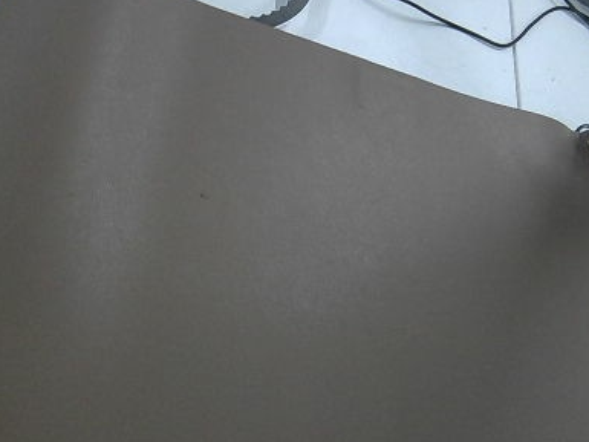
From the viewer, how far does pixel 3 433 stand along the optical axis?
272 mm

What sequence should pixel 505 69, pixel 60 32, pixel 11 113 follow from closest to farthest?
pixel 11 113
pixel 60 32
pixel 505 69

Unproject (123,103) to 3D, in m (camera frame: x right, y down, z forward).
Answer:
(-0.083, -0.057, 0.345)

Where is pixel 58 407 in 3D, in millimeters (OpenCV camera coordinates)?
(-91, 72, 283)

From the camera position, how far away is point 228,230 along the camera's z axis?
1.117ft

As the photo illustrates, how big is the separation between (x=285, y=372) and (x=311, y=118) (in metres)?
0.14

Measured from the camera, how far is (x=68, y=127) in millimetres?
329

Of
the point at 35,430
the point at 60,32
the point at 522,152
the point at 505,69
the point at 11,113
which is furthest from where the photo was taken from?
the point at 505,69

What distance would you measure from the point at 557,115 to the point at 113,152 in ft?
1.46

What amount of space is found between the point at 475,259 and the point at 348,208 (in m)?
0.08

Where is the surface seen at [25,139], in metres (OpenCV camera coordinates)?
(-0.120, -0.036, 0.318)

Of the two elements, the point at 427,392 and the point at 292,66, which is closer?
the point at 427,392

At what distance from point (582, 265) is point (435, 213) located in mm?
103

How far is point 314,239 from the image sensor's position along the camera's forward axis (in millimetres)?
357

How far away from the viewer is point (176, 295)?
0.32m

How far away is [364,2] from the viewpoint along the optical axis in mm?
594

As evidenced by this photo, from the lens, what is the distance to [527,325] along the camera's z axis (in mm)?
388

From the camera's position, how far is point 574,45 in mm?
685

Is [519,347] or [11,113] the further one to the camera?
[519,347]

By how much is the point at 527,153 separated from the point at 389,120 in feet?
0.32

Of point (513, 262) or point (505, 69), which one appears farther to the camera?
point (505, 69)

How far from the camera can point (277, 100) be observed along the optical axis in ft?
1.25

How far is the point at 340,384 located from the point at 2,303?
150 millimetres
